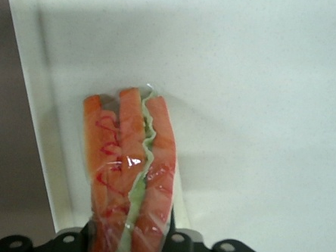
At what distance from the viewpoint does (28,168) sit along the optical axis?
210 mm

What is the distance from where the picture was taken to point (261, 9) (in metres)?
0.164

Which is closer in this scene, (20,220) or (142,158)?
(142,158)

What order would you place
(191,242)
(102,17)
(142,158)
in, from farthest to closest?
1. (102,17)
2. (142,158)
3. (191,242)

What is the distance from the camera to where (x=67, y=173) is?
0.208 metres

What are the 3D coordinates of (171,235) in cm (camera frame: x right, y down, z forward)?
(0.1, 4.5, 12.0)

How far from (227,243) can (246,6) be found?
124 millimetres

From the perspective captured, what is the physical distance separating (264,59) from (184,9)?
0.057 m

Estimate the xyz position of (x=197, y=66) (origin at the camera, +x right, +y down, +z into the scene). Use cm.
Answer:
(1.8, -3.6, 17.8)

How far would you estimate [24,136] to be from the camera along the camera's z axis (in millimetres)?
199

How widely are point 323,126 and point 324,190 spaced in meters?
0.053

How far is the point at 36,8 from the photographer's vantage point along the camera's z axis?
0.160 m

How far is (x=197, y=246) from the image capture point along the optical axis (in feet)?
0.390

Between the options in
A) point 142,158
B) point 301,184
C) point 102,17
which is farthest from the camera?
point 301,184

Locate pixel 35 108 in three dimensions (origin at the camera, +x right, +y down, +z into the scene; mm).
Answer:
(-84, -11, 183)

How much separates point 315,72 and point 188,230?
0.395ft

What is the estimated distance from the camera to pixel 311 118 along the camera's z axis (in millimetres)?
193

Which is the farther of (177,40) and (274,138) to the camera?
(274,138)

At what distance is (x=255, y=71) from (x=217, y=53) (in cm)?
2.6

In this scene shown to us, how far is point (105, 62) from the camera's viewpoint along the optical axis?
0.175m

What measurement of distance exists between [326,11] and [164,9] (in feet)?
0.297

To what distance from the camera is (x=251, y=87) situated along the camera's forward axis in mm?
184

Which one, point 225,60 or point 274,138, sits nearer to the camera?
point 225,60
